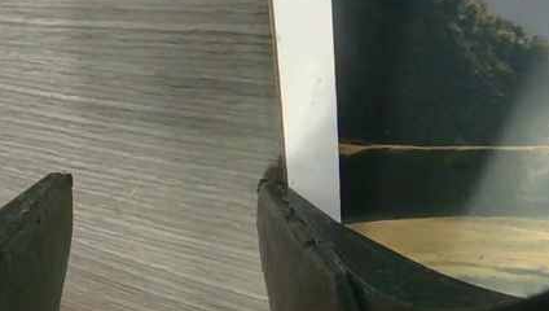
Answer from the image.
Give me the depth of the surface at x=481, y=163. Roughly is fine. Around 13 cm.
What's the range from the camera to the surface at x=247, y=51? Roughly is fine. Around 13 cm.
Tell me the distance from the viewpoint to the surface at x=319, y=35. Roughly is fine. Around 12 cm.
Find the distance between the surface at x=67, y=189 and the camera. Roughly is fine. Around 14 cm.
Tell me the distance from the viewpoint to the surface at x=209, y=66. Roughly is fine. Around 14 cm.
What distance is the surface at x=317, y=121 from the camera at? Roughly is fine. Around 13 cm.
